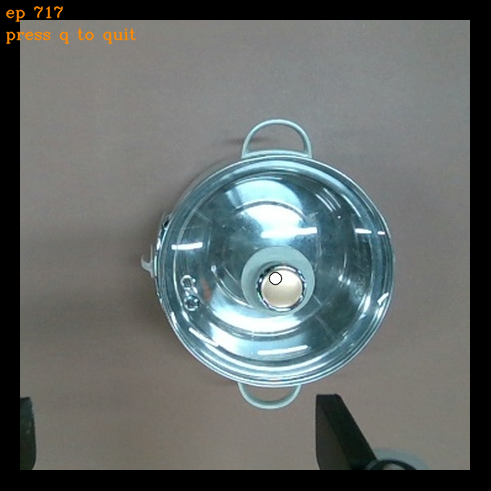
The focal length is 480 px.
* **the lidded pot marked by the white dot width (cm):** 24.3
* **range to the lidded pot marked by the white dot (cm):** 43.7
